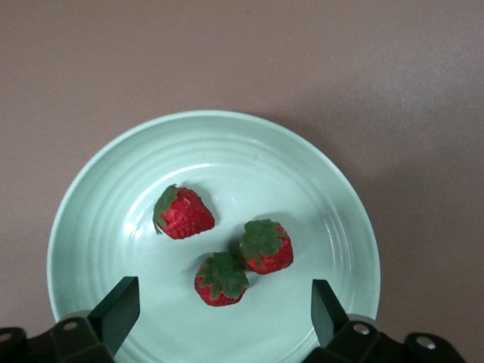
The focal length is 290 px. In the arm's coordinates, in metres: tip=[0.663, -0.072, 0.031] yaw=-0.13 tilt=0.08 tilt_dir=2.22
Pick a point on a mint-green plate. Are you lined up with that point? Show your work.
Mint-green plate: at (252, 170)
Going straight down, the gripper lands at: (226, 293)
Error right in the picture ≈ 0.016 m
Error up in the picture ≈ 0.071 m
Picture right, in the arm's axes = (cos(yaw), sin(yaw)) = (cos(-0.13), sin(-0.13)) = (0.992, -0.130)
Picture up, in the arm's axes = (-sin(yaw), cos(yaw)) = (0.130, 0.992)
Move = error right × picture right + error up × picture up = 0.016 × (0.992, -0.130) + 0.071 × (0.130, 0.992) = (0.025, 0.068) m
Goal = tip + move = (0.663, -0.072) + (0.025, 0.068) = (0.688, -0.004) m
Length of the move = √(0.025² + 0.068²) = 0.072 m
Lined up (within 0.02 m)? 0.072 ≥ 0.02, so no
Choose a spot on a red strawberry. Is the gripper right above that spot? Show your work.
Red strawberry: at (182, 215)
Going straight down, the gripper lands at: (226, 293)
Error right in the picture ≈ -0.024 m
Error up in the picture ≈ 0.045 m
Picture right, in the arm's axes = (cos(yaw), sin(yaw)) = (cos(-0.13), sin(-0.13)) = (0.992, -0.130)
Picture up, in the arm's axes = (-sin(yaw), cos(yaw)) = (0.130, 0.992)
Move = error right × picture right + error up × picture up = -0.024 × (0.992, -0.130) + 0.045 × (0.130, 0.992) = (-0.018, 0.048) m
Goal = tip + move = (0.663, -0.072) + (-0.018, 0.048) = (0.645, -0.024) m
Length of the move = √((-0.018)² + 0.048²) = 0.051 m
Lined up (within 0.02 m)? 0.051 ≥ 0.02, so no
